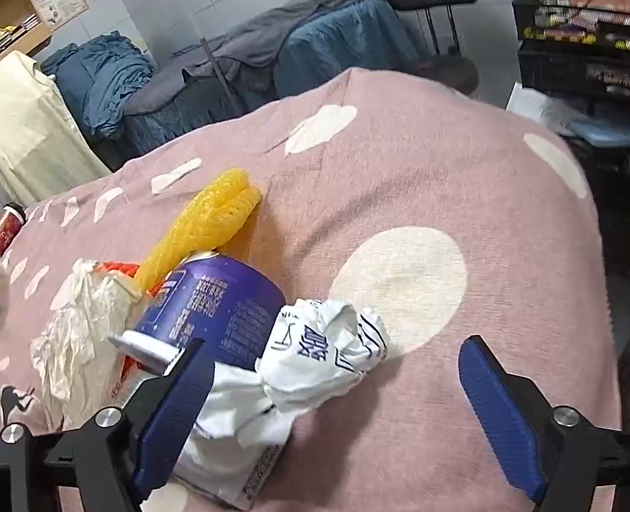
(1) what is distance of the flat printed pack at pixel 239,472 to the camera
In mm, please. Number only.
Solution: 130
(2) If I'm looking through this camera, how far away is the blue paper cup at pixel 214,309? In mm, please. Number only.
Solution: 158
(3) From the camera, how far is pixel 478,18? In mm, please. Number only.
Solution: 935
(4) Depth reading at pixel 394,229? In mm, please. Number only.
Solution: 184
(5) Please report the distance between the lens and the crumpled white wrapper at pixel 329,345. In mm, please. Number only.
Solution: 130
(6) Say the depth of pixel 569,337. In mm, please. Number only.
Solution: 128
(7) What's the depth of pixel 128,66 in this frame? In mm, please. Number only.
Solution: 1672
